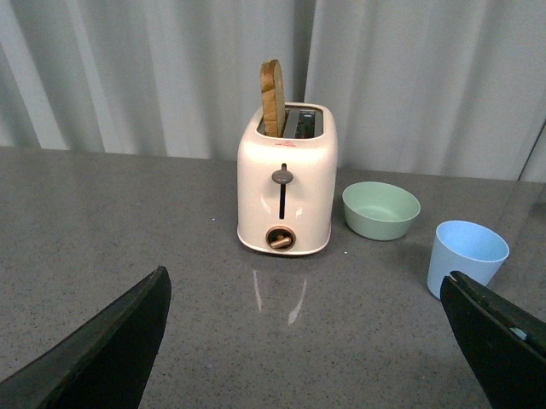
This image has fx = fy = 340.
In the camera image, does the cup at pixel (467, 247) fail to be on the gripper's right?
no

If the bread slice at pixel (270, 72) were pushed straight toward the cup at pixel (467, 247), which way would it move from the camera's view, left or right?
right

